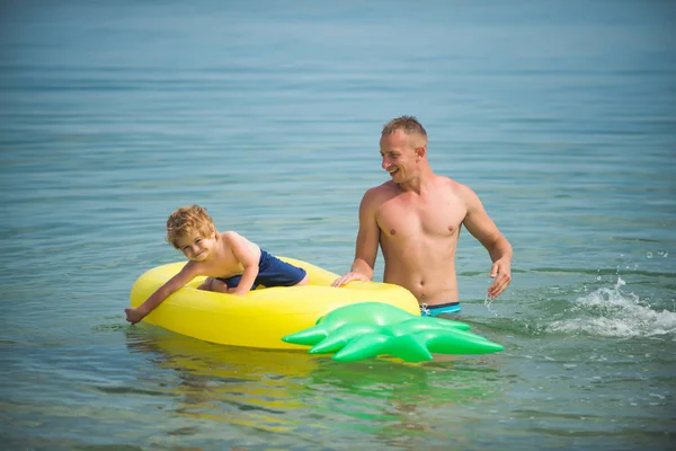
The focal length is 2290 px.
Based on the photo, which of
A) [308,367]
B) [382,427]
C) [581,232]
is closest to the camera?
[382,427]

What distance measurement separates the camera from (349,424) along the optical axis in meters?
9.35

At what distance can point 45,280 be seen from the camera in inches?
582

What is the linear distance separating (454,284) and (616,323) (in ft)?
2.93

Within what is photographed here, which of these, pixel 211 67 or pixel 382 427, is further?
pixel 211 67

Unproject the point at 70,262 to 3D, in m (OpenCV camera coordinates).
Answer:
(-1.84, 0.25, 15.80)

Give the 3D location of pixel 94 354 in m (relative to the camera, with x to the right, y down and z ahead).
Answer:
(-1.23, 0.65, 11.59)

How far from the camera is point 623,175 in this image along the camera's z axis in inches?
884

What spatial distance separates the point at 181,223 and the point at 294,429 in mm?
2374

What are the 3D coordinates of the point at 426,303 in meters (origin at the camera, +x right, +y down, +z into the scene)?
(0.47, 0.42, 12.22)

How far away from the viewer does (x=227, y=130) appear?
29.7 m

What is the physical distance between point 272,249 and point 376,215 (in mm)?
4395

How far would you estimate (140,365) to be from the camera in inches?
439

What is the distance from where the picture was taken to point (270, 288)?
11836 mm

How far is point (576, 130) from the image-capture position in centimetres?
2903

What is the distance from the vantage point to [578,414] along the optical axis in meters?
9.52

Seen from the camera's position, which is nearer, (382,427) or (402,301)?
(382,427)

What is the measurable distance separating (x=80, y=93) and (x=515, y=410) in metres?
27.6

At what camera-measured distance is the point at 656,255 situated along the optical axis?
15984 millimetres

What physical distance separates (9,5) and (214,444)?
68.3m

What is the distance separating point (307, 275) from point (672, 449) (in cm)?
390

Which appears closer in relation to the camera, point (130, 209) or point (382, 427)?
point (382, 427)

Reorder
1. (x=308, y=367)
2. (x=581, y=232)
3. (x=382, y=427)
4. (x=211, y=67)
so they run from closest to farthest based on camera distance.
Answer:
(x=382, y=427)
(x=308, y=367)
(x=581, y=232)
(x=211, y=67)
